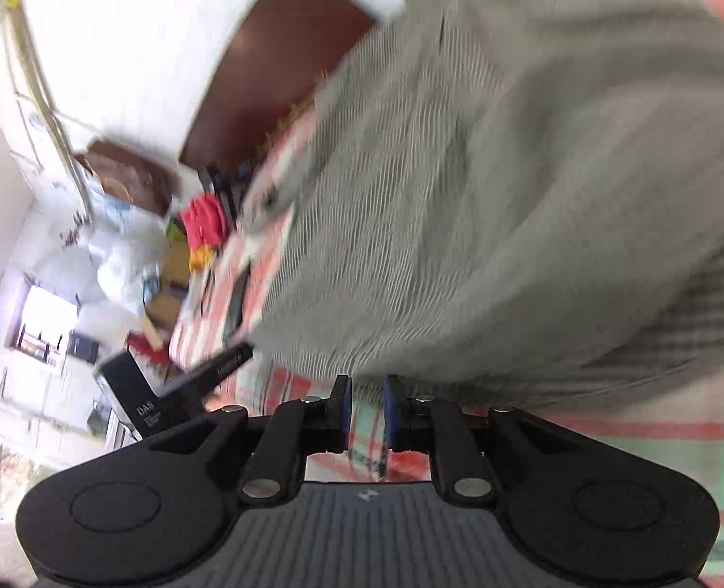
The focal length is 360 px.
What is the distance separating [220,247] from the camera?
0.908m

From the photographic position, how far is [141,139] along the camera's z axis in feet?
3.099

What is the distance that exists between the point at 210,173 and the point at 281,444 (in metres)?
0.975

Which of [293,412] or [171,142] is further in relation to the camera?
[171,142]

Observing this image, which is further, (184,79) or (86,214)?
(86,214)

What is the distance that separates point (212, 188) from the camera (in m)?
0.907

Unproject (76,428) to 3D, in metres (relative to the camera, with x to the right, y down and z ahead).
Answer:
(-2.483, 1.126, 2.194)

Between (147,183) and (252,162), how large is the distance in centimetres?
49.6

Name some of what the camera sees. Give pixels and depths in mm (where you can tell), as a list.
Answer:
- sweater (455, 202)
- black labelled housing (167, 395): 263 mm

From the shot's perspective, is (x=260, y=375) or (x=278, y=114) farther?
(x=278, y=114)

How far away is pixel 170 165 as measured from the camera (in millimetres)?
1086

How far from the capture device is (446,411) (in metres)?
0.090

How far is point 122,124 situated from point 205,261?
0.571 meters

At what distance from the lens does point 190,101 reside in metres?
0.770

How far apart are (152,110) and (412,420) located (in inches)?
43.73

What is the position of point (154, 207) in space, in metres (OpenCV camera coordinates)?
(-0.829, -0.354, 1.233)

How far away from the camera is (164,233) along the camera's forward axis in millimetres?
1527

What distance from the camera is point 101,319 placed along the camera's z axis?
2.287 m
